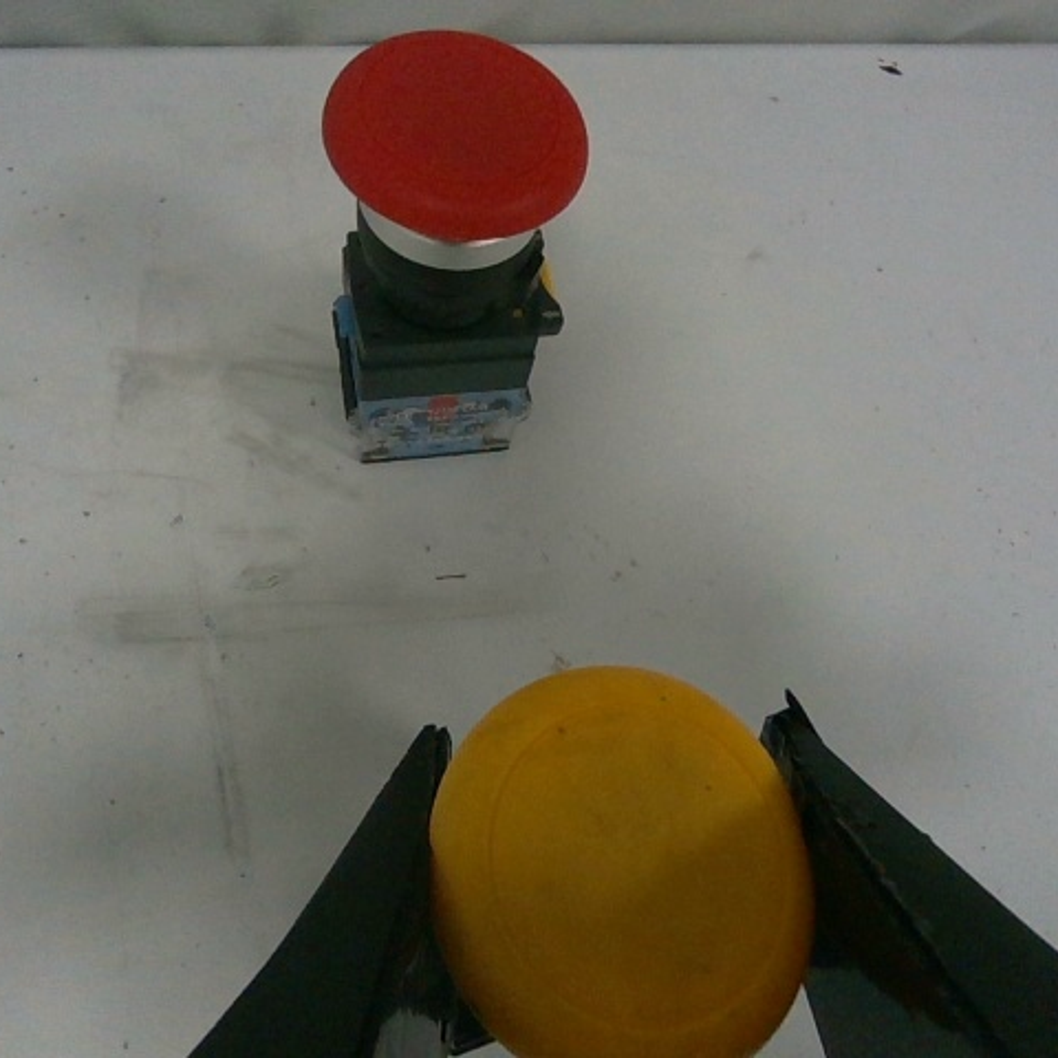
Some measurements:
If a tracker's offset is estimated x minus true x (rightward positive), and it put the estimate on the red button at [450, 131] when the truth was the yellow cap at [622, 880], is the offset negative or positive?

Negative

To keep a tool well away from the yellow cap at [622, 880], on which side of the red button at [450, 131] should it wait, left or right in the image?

Left

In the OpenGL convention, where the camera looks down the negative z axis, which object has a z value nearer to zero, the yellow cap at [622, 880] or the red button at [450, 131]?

The yellow cap

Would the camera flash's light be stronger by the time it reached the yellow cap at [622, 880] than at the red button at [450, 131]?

Yes

